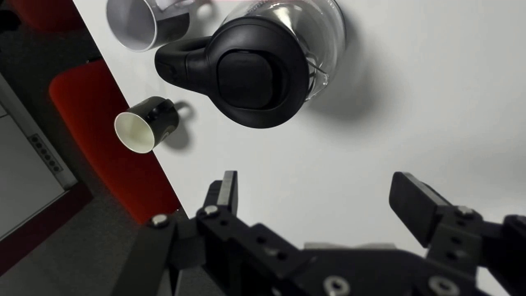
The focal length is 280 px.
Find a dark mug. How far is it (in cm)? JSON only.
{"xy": [158, 119], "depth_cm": 53.7}
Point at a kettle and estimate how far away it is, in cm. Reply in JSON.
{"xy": [263, 71], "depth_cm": 25.9}
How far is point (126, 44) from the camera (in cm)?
44.0
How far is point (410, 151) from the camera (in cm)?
48.4
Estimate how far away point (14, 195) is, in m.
1.71
